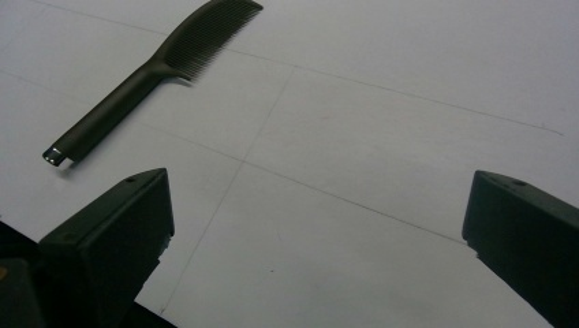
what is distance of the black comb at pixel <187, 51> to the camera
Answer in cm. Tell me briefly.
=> About 25.7 centimetres.
